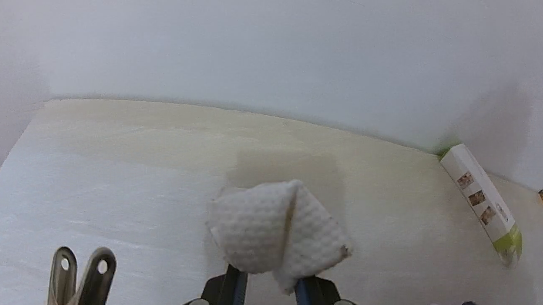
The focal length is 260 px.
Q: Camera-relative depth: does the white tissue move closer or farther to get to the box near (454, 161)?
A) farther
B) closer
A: A)
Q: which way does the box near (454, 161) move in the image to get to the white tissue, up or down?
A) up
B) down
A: B)
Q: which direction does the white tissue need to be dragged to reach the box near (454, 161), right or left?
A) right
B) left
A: A)
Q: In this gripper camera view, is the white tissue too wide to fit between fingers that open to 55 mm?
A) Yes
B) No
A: B)
